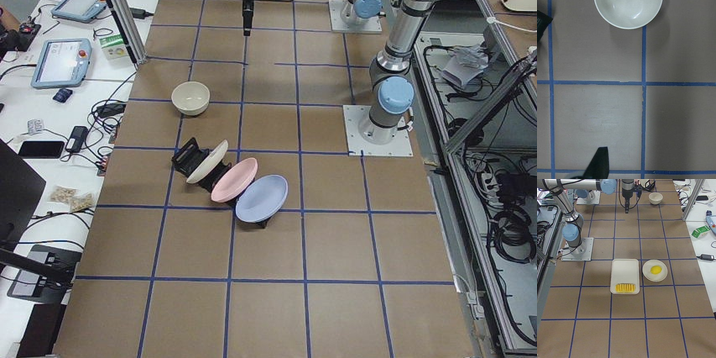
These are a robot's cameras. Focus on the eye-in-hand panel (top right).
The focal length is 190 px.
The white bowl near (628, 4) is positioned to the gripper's left.
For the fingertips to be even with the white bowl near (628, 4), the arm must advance 33 cm.
